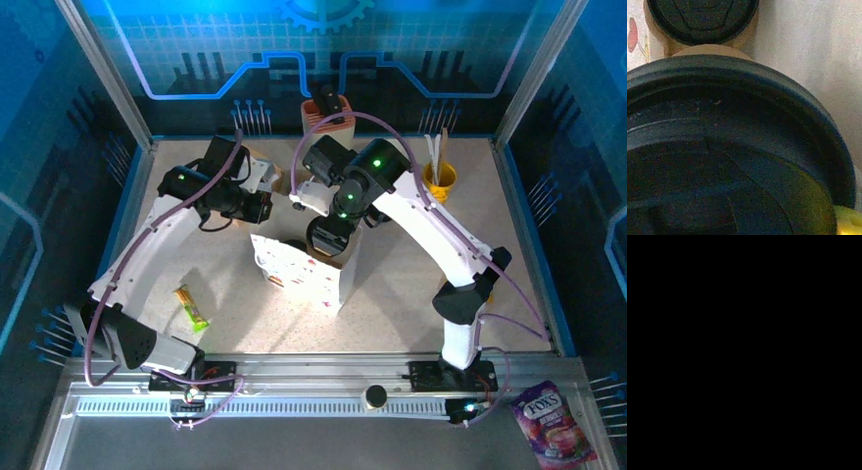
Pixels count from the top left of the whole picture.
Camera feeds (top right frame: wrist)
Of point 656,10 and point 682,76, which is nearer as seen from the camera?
point 682,76

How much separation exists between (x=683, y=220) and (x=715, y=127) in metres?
0.03

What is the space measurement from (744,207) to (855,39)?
0.07 m

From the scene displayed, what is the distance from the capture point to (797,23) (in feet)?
0.61

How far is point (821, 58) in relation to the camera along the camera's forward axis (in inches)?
5.86

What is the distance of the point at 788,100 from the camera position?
8.2 centimetres

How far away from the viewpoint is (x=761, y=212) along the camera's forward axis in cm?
7.6

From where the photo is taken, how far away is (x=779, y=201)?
7.4cm

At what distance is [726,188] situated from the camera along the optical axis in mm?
72

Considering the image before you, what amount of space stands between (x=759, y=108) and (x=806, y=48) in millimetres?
99

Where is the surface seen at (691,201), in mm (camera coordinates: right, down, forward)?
(-13, 20, 75)

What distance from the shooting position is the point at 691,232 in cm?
7.9

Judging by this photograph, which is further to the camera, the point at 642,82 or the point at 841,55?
the point at 841,55

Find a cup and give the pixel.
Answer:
(703,170)

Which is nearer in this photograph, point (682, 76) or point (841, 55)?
point (682, 76)

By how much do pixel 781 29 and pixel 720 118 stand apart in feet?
0.53

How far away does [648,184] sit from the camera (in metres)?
0.07

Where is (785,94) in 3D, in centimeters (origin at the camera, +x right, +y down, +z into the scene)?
(1.0, -0.6, 8.1)
